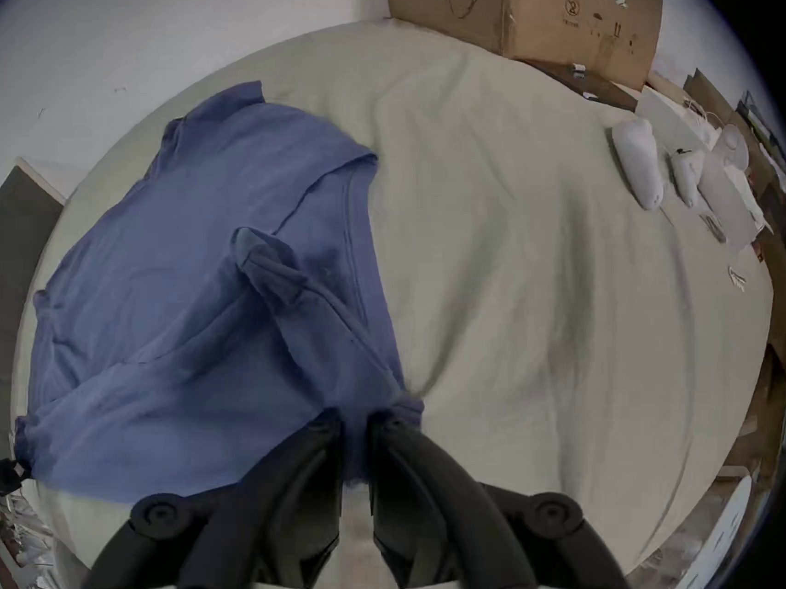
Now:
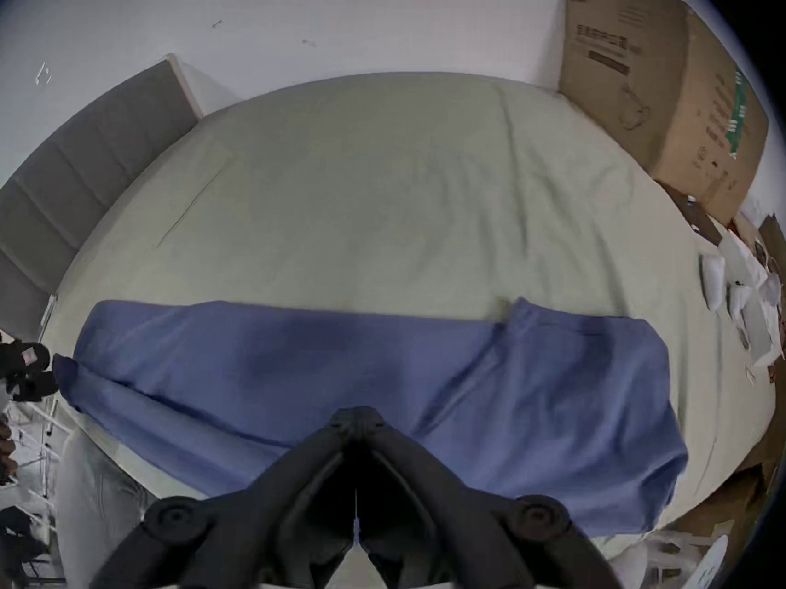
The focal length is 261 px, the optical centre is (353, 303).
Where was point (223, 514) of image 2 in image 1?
on the gripper
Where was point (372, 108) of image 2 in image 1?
[152, 146]
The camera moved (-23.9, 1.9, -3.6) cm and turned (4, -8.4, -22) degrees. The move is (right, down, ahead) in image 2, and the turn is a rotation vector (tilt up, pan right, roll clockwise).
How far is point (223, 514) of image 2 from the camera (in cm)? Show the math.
In image 1: it moves with the camera, so can't triangulate
Estimated depth ≈ 4.1 cm
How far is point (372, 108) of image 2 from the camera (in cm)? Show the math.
In image 1: (152, 146)
Lens distortion: too large to triangulate
Estimated depth ≈ 45.5 cm
